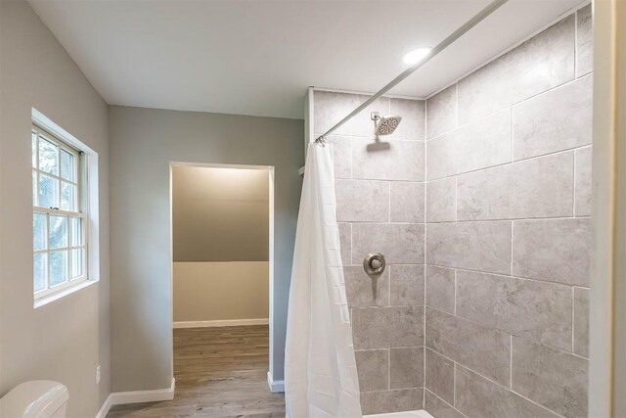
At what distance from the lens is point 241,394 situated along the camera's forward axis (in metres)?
3.00

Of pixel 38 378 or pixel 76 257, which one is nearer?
pixel 38 378

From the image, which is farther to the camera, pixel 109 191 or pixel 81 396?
pixel 109 191

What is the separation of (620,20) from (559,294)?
1.32 m

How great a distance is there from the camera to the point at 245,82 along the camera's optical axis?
2305 millimetres

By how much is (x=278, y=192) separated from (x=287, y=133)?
53 centimetres

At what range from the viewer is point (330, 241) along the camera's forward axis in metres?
2.03

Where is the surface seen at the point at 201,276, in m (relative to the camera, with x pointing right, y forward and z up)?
(-1.66, 5.18, -1.00)

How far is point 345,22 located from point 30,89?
1406 mm

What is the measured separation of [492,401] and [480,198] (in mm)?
1085

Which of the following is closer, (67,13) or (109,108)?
(67,13)

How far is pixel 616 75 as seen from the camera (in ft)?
1.67

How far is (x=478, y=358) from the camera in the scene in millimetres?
1947

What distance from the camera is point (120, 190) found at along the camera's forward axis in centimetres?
280

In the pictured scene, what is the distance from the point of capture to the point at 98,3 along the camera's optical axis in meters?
1.46

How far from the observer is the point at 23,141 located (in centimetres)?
144

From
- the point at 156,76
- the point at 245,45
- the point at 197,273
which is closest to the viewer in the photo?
the point at 245,45

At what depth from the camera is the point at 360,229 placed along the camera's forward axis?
2350mm

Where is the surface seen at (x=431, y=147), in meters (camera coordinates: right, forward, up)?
(0.83, 2.43, 0.43)

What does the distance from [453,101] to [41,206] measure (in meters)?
2.44

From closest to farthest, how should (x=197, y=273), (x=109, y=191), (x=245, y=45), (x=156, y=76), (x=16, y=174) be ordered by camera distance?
(x=16, y=174), (x=245, y=45), (x=156, y=76), (x=109, y=191), (x=197, y=273)

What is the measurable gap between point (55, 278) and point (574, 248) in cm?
262

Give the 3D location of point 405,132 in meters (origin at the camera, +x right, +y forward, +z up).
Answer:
(0.65, 2.46, 0.54)
